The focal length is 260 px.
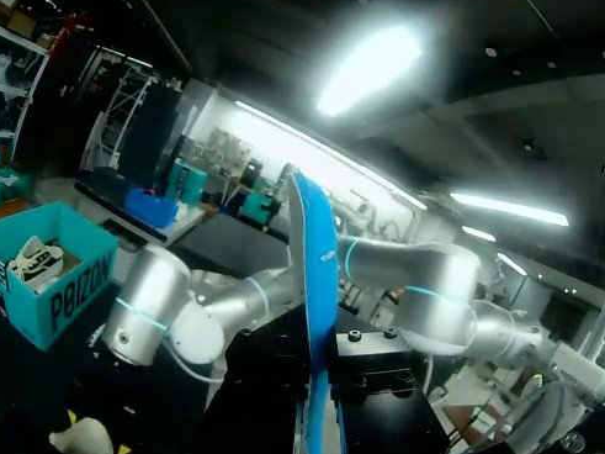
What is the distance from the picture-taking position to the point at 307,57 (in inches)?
132.78

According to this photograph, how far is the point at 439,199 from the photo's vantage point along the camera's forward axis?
207.39 inches

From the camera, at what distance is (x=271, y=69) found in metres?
4.225

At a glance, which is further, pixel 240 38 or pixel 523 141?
pixel 240 38

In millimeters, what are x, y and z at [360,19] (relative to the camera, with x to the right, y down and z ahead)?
(597, -2254, 2114)

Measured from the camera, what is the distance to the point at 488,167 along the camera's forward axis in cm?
360.9

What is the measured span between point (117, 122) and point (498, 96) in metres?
5.643

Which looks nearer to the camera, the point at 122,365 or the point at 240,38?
the point at 122,365

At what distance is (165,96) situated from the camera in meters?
1.533

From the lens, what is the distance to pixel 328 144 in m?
5.514

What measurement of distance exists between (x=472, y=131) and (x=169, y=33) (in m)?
5.965

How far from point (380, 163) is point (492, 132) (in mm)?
2989

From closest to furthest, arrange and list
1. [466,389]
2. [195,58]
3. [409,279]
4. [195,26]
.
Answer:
[409,279], [466,389], [195,26], [195,58]

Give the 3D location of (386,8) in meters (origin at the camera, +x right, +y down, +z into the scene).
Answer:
(0.794, -2.152, 1.788)

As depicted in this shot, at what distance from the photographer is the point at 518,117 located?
2.133 metres

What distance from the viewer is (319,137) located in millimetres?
5465

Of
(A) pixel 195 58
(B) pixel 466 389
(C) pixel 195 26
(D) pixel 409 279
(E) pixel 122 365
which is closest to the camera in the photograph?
(E) pixel 122 365

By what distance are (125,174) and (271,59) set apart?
11.548 ft

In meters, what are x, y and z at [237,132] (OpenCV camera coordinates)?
(-1.462, -2.058, 5.359)

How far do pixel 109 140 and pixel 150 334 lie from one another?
15.987 feet

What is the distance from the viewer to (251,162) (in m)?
5.202

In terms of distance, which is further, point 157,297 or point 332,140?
point 332,140

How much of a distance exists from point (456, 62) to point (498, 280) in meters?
5.270
